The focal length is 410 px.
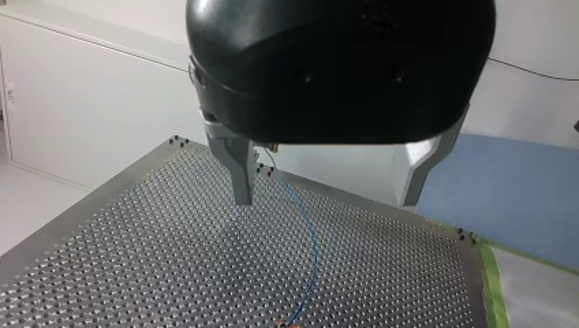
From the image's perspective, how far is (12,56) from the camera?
1674 millimetres

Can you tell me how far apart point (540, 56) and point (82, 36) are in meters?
1.596

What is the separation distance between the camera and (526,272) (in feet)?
3.124

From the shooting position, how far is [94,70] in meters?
1.603

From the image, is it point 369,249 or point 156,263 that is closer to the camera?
point 156,263

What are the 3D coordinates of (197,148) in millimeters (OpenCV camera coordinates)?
(-253, -75, 1085)

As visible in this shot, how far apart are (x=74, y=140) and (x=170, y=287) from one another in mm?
1382

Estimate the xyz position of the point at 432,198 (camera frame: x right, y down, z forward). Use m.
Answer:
(0.399, 0.063, 1.201)

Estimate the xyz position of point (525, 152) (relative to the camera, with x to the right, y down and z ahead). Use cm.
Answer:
(73.8, -7.9, 133.3)

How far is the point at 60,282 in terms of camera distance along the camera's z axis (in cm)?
61.9

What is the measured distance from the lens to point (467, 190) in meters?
1.227

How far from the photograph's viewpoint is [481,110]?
1.445 m

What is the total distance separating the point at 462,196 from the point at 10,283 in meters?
1.089

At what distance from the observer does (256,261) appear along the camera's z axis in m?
0.761

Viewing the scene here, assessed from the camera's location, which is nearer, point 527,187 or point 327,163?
point 527,187

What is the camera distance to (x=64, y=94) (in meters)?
1.691

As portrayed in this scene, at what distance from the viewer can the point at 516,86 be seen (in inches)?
54.44

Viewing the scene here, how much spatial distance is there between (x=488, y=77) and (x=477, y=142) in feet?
0.746

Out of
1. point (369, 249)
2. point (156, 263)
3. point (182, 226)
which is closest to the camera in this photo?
point (156, 263)

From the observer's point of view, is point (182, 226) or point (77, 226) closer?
point (77, 226)

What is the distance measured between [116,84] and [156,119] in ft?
0.646

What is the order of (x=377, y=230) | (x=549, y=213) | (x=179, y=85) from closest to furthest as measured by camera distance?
(x=377, y=230) < (x=549, y=213) < (x=179, y=85)

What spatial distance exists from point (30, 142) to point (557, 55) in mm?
2085
